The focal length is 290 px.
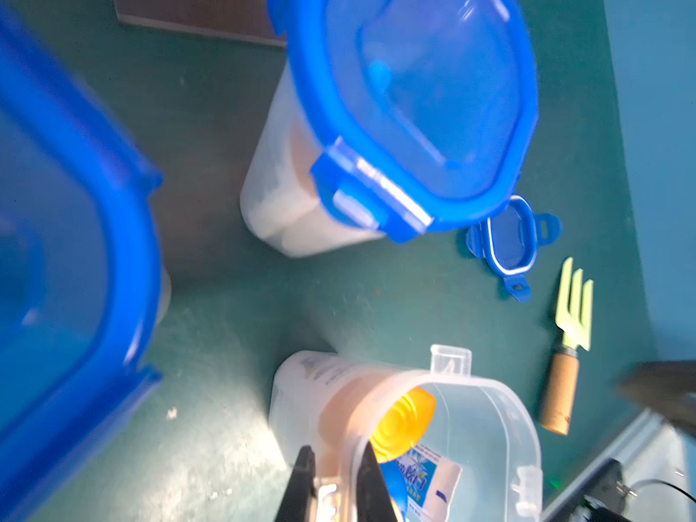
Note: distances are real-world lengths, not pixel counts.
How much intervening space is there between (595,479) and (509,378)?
0.208 metres

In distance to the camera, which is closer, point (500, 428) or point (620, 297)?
point (500, 428)

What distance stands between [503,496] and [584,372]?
358 mm

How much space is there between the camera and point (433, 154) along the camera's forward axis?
8.7 centimetres

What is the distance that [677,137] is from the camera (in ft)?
1.404

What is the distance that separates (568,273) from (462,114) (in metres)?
0.365

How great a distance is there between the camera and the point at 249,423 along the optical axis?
0.617 feet

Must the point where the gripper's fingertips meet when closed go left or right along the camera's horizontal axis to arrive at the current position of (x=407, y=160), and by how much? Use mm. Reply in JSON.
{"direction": "right", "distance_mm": 21}

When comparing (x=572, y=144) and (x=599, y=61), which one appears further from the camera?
(x=599, y=61)

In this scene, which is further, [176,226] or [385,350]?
[385,350]

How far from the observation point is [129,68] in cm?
17.0

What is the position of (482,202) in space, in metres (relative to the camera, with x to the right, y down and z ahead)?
(0.041, -0.016, 0.093)

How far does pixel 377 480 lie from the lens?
0.239 feet

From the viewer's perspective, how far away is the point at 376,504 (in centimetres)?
6.5

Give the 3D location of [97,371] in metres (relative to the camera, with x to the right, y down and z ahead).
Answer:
(-0.042, 0.017, 0.045)

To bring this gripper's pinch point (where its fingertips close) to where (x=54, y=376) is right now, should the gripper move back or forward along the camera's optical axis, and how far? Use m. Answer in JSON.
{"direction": "back", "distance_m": 0.047}

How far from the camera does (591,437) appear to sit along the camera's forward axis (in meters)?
0.384

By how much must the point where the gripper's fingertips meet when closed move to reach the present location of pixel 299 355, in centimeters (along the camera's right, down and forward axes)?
(-2.8, 0.3, 10.3)

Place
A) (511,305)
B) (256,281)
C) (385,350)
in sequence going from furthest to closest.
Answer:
1. (511,305)
2. (385,350)
3. (256,281)

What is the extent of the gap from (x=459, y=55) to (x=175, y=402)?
21.0 centimetres

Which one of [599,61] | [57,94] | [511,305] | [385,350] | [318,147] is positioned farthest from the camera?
[599,61]

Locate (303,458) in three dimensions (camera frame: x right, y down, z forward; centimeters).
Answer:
(-1.3, 5.4, 8.1)

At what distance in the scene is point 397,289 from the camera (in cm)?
25.3

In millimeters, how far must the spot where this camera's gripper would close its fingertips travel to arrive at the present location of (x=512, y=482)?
82

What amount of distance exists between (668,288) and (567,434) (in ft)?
0.910

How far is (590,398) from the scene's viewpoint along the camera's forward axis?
387 millimetres
